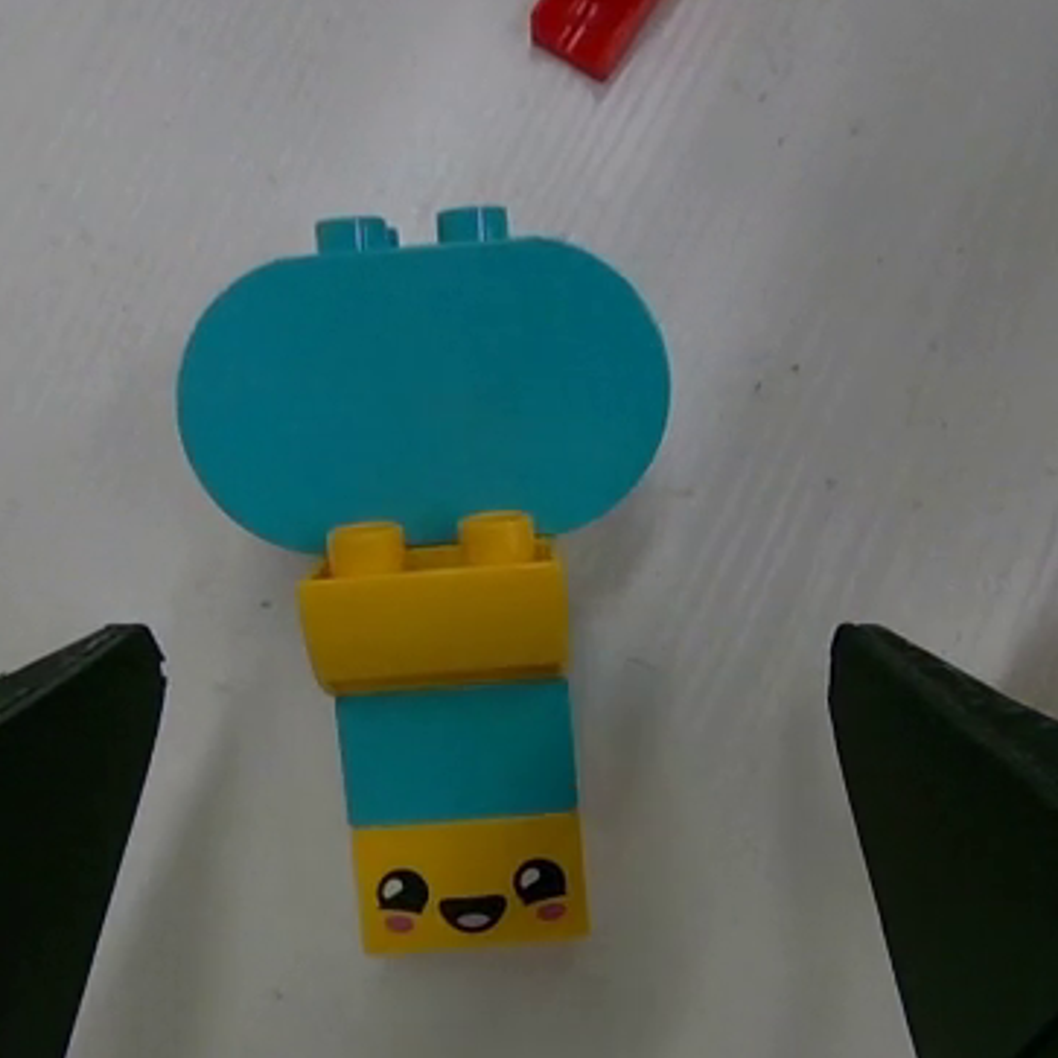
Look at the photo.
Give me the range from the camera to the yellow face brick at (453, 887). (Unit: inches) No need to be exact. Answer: I'd estimate 6 in.
